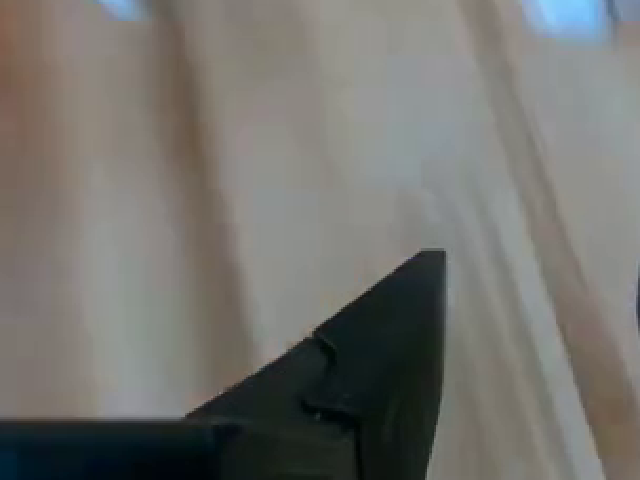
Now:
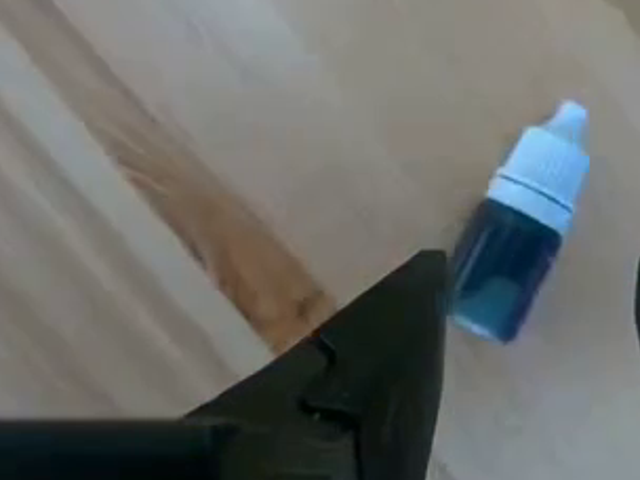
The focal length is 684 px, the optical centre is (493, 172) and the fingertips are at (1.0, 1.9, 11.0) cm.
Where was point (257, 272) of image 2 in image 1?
[601, 382]
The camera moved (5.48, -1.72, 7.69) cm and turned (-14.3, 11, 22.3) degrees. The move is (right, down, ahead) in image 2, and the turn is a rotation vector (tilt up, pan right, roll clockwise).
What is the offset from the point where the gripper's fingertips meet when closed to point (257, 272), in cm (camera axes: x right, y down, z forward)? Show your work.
Match in image 1: (601, 382)
Lens distortion: small
Without the rotation = (601, 382) rotated by (14.3, -11, -22.3) degrees = (505, 178)
Parallax in x = 505 - 257 = 248 px
Pixels from centre = 505 - 493 = 12 px
Depth = (focal length · move right - pixels from centre · move ahead) / parallax = (684 · 5.48 - 12 · 7.69) / 248 = (3748.32 - 92.28) / 248 = 3656.04 / 248 = 14.7 cm
Right of the camera = (x - centre x) · depth / focal length = (257 - 493) · 14.7 / 684 = -5.1 cm
Down from the camera = (y - centre y) · depth / focal length = (272 - 172) · 14.7 / 684 = 2.1 cm
Offset = (right, down, depth) - fingertips = (-5.1, 2.1, 14.7) - (1.0, 1.9, 11.0) = (-6.1, 0.2, 3.7) cm
Between the fingers? no
